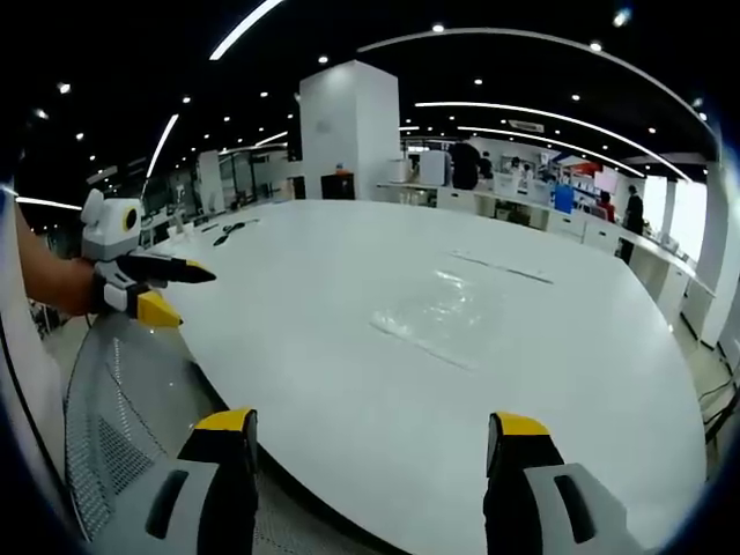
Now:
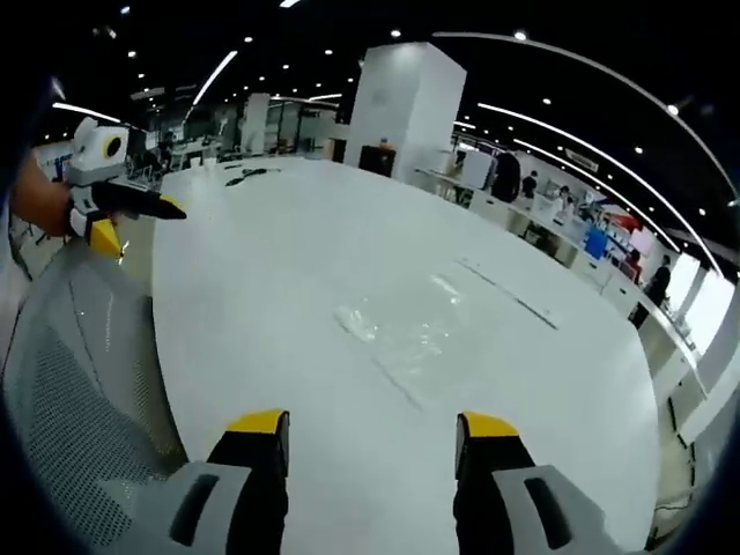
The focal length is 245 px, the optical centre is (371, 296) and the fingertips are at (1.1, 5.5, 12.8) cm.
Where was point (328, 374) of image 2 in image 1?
[387, 368]
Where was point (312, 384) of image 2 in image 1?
[378, 380]
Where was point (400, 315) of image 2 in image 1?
[422, 309]
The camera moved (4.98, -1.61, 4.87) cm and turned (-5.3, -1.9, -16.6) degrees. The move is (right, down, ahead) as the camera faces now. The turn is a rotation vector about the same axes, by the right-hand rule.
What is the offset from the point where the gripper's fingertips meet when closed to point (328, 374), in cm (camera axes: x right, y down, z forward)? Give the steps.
Match in image 1: (387, 368)
Lens distortion: small
With the camera's turn undone = (387, 368) rotated by (5.3, 1.9, 16.6) degrees = (377, 347)
Parallax in x = 377 - 328 = 49 px
Pixels from centre = 377 - 371 = 6 px
Depth = (focal length × move right - pixels from centre × move ahead) / parallax = (245 × 4.98 - 6 × 4.87) / 49 = (1220.1 - 29.22) / 49 = 1190.88 / 49 = 24.3 cm
Right of the camera ≈ -4.4 cm
Down from the camera ≈ 8.0 cm
From the fingertips = (right, down, depth) - fingertips = (-4.4, 8.0, 24.3) - (1.1, 5.5, 12.8) = (-5.5, 2.5, 11.5) cm
If I closed now, would that point be between the fingertips? no
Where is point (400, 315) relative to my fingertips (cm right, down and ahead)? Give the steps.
Match in image 1: (422, 309)
Lens distortion: small
With the camera's turn undone = (422, 309) rotated by (5.3, 1.9, 16.6) degrees = (428, 302)
Parallax in x = 428 - 400 = 28 px
Pixels from centre = 428 - 371 = 57 px
Depth = (focal length × move right - pixels from centre × move ahead) / parallax = (245 × 4.98 - 57 × 4.87) / 28 = (1220.1 - 277.59) / 28 = 942.51 / 28 = 33.7 cm
Right of the camera = (x - centre x) × depth / focal length = (400 - 371) × 33.7 / 245 = 4.0 cm
Down from the camera = (y - centre y) × depth / focal length = (315 - 296) × 33.7 / 245 = 2.6 cm
From the fingertips = (right, down, depth) - fingertips = (4.0, 2.6, 33.7) - (1.1, 5.5, 12.8) = (2.9, -2.9, 20.9) cm
If I closed now, would that point be between the fingertips? no
